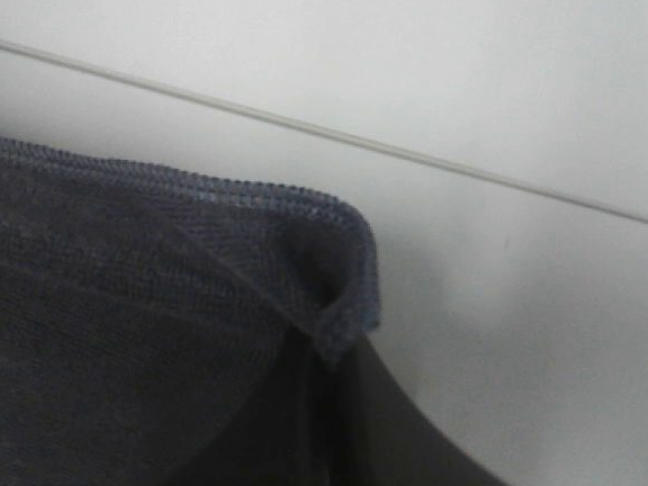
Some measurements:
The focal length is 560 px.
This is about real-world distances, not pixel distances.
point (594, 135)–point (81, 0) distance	7.5 inches
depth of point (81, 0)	8.4 inches
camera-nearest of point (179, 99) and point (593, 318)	point (593, 318)
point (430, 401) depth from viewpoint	6.7 inches
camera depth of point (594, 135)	7.2 inches
